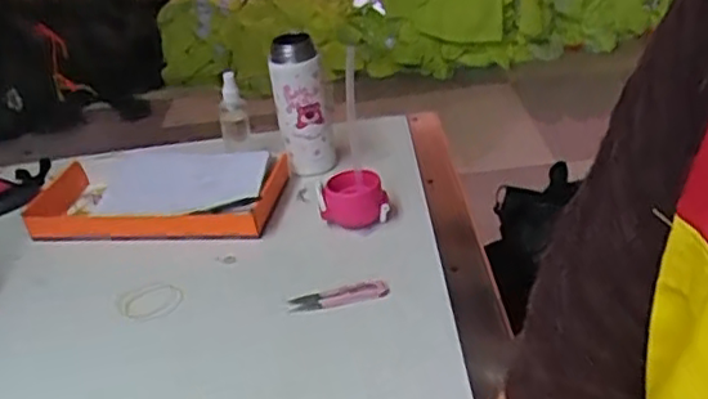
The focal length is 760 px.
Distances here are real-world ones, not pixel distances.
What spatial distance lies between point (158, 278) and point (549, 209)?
0.836 metres

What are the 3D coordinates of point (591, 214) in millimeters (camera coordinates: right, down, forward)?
(90, 6, 286)

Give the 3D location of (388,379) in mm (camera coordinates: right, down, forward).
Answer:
(31, 162, 682)

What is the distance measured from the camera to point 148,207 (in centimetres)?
104.3

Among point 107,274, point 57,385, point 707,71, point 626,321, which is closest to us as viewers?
point 707,71

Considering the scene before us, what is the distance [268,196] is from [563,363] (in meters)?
0.667

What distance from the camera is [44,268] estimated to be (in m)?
0.920

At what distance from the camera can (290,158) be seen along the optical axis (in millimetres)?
1031

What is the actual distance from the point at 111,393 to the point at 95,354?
69 millimetres

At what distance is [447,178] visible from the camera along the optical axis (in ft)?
3.403

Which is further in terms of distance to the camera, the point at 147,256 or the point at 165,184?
the point at 165,184

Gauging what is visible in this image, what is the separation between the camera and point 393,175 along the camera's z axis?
1089 millimetres

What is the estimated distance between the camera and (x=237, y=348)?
73.4 cm

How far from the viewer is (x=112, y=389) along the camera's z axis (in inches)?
27.46

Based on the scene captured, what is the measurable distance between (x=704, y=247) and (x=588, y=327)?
2.51 inches

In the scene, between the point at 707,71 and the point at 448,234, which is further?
the point at 448,234

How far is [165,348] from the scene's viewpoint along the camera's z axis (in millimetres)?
736

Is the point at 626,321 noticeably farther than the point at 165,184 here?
No

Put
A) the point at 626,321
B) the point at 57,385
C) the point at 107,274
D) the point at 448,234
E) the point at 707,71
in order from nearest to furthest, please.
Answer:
the point at 707,71 → the point at 626,321 → the point at 57,385 → the point at 107,274 → the point at 448,234

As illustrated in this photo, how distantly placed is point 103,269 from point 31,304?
9.4cm

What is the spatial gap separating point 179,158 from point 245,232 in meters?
0.198

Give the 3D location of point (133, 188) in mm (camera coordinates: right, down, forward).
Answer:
(-304, -15, 1043)

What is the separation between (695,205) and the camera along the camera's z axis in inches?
9.60
